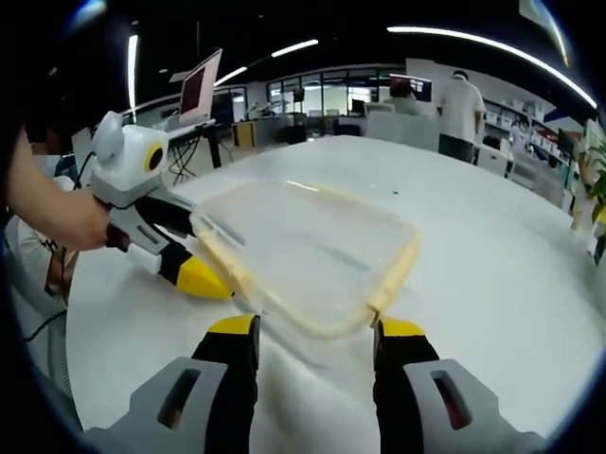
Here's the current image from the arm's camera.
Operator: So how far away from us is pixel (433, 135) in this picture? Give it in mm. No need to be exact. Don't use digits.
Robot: Nine hundred thirty-six millimetres.
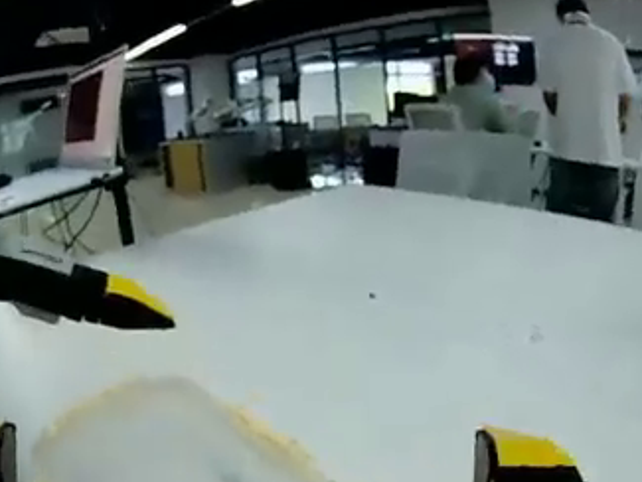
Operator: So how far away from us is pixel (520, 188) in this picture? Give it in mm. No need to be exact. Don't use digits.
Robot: One thousand two hundred thirty-two millimetres.
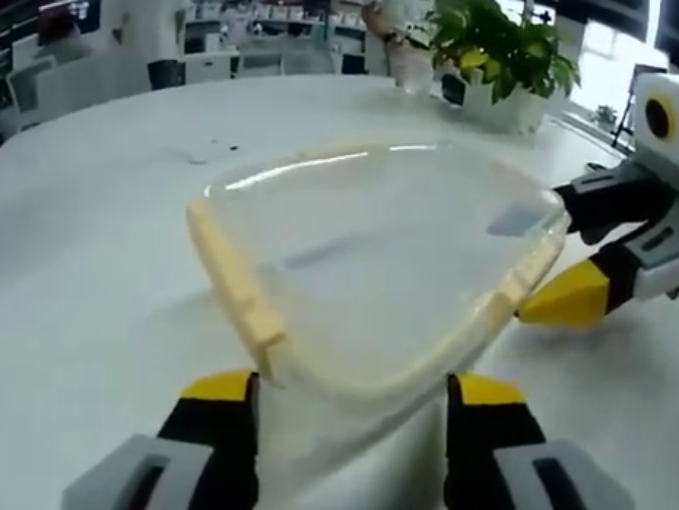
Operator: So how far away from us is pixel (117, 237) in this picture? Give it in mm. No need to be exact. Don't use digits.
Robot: One hundred eighty-nine millimetres.
